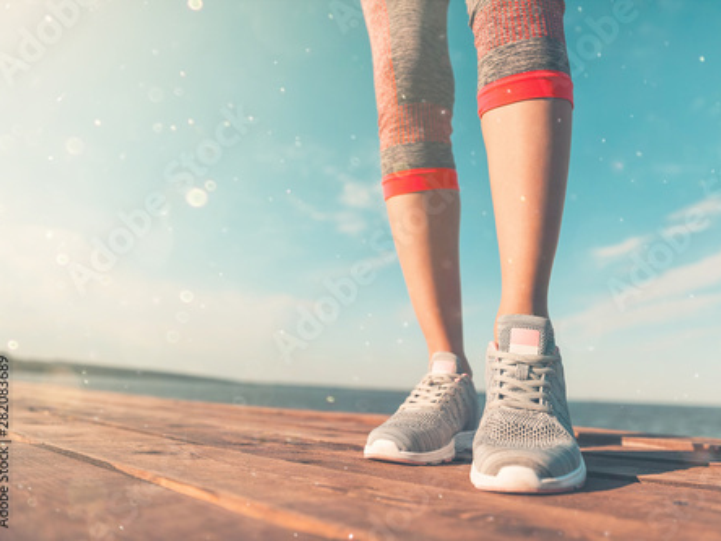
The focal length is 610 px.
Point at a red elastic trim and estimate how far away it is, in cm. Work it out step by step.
Location: (525, 88)
Edge pixels: (478, 98), (572, 82)
Span in the image = sqrt((572 - 478)^2 + (98 - 82)^2) = 95 px
Real span ≈ 10.0 cm
Distance = focal length * real span / span in the image = 610 * 10.0 / 95 = 64.2 cm
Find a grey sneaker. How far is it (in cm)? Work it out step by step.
Location: (525, 415)
Edge pixels: (522, 315), (528, 491)
Span in the image = sqrt((528 - 522)^2 + (491 - 315)^2) = 176 px
Real span ≈ 16.9 cm
Distance = focal length * real span / span in the image = 610 * 16.9 / 176 = 58.6 cm
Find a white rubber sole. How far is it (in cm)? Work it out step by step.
Location: (528, 480)
Edge pixels: (471, 480), (585, 480)
Span in the image = 585 - 471 = 114 px
Real span ≈ 9.3 cm
Distance = focal length * real span / span in the image = 610 * 9.3 / 114 = 49.8 cm
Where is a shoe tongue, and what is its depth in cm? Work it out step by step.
Location: (525, 333)
Edge pixels: (497, 330), (552, 338)
Span in the image = sqrt((552 - 497)^2 + (338 - 330)^2) = 56 px
Real span ≈ 5.7 cm
Distance = focal length * real span / span in the image = 610 * 5.7 / 56 = 62.1 cm
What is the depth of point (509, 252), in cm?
63.8
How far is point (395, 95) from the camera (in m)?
0.872
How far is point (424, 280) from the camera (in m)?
0.821
